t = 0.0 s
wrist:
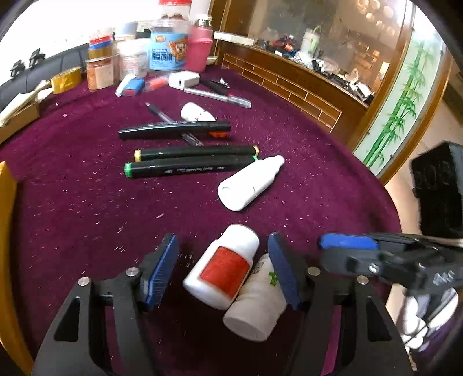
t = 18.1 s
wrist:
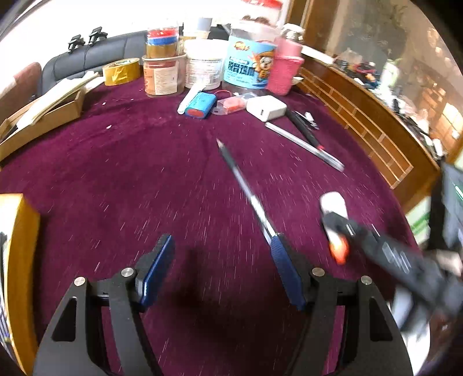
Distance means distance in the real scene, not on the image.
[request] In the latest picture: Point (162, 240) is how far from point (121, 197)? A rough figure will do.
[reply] 10 cm
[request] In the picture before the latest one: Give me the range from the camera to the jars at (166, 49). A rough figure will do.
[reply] 31 cm
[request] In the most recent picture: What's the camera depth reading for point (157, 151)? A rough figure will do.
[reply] 21 cm
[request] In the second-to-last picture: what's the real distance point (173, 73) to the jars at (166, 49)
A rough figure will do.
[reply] 7 cm
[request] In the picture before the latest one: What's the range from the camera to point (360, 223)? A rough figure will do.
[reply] 20 cm
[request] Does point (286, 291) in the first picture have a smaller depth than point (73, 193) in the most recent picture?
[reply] yes
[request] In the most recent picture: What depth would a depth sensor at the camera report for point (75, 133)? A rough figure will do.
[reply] 22 cm
